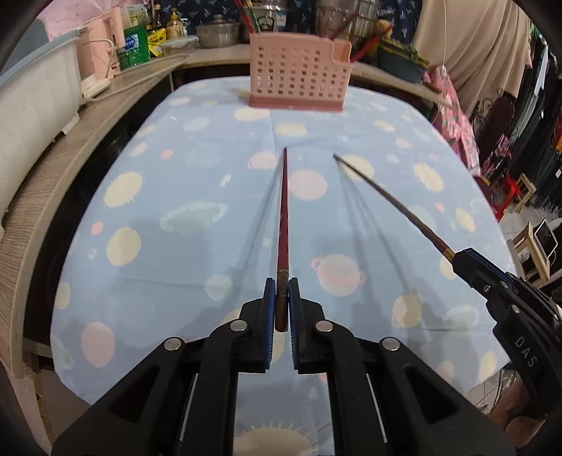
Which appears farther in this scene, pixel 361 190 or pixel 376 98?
pixel 376 98

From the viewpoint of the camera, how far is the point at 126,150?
271 mm

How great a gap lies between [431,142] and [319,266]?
402 millimetres

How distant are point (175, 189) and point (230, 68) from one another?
53.7 cm

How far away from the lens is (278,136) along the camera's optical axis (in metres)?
0.298

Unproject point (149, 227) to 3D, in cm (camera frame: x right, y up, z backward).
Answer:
(-14.2, 0.0, -20.0)

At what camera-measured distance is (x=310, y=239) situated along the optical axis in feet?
0.682

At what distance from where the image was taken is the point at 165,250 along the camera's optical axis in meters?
0.188

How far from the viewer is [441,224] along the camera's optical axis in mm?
234

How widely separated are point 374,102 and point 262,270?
49.3 cm

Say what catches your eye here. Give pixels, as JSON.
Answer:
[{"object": "red chopstick", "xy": [283, 225]}]

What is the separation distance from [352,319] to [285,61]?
0.378 m

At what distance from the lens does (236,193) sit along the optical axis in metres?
0.234

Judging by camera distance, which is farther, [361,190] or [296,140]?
[296,140]

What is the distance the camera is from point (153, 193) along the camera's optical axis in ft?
0.740

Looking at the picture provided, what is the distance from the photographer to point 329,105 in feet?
1.191

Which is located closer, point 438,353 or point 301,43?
point 438,353

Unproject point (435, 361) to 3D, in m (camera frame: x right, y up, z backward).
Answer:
(0.151, -0.132, -0.140)
